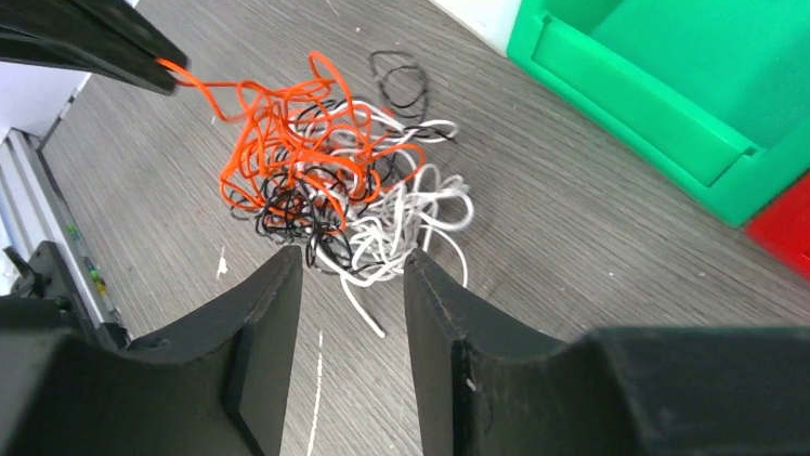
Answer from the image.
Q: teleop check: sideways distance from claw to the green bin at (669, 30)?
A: About 14.8 cm to the right, I think.
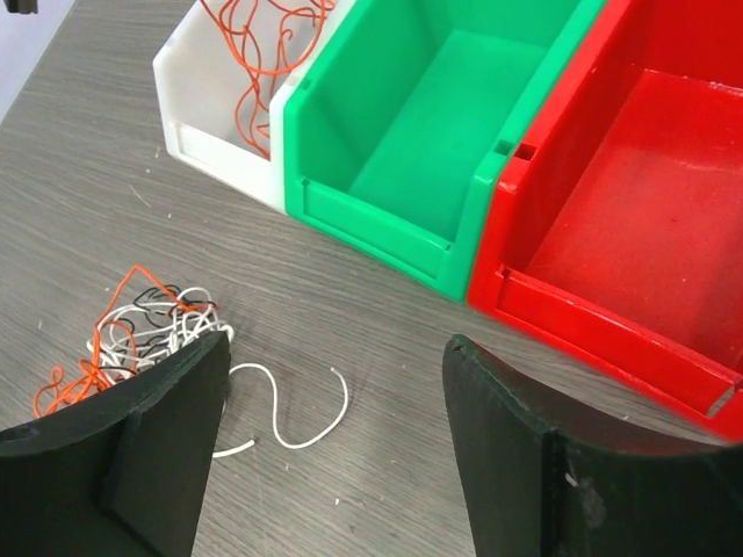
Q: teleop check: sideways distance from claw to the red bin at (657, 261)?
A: About 15.6 cm to the right, I think.
